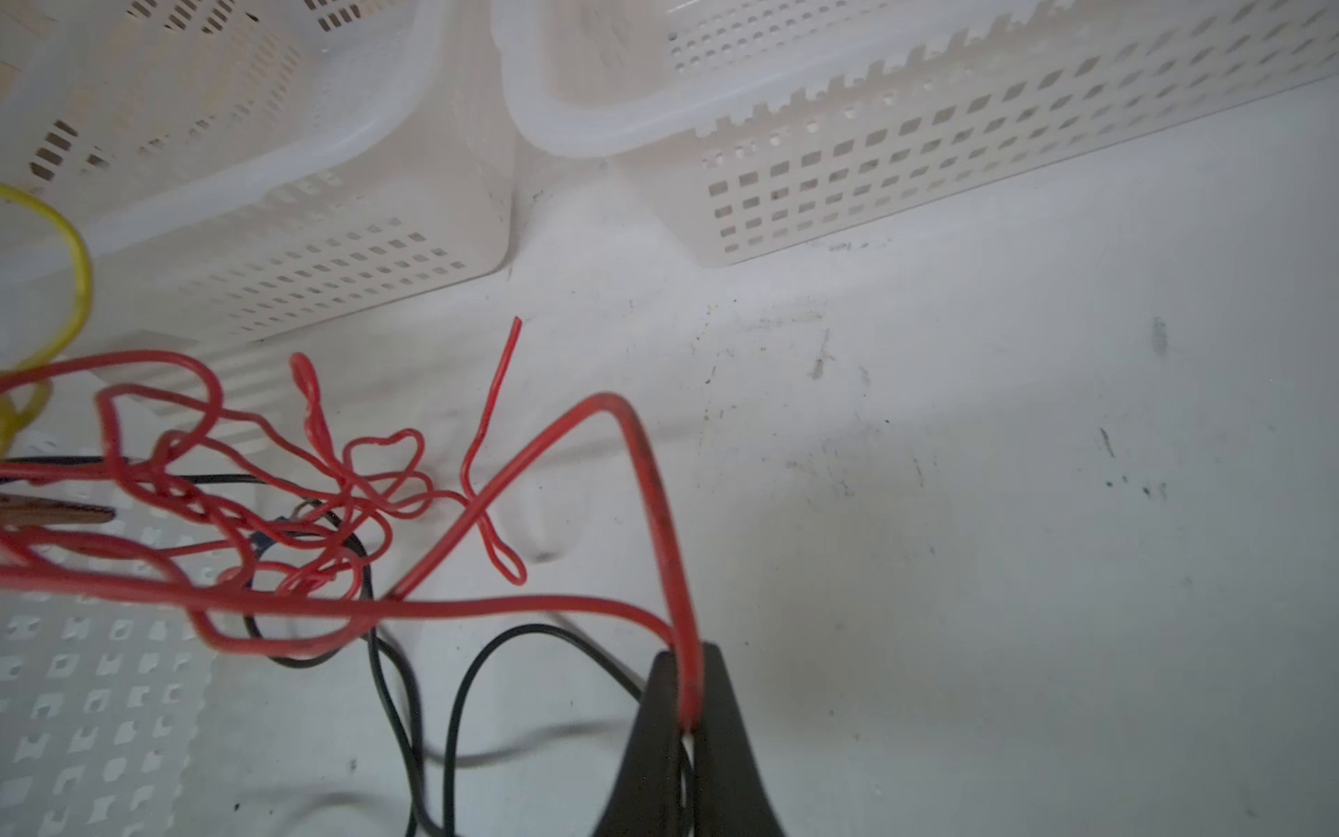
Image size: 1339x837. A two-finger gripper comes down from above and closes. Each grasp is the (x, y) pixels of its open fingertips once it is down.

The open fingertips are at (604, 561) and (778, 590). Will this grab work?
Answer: Yes

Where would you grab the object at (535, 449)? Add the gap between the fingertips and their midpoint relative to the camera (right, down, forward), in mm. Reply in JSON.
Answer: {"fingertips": [[630, 532], [733, 635]], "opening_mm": 43, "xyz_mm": [-2, 50, 143]}

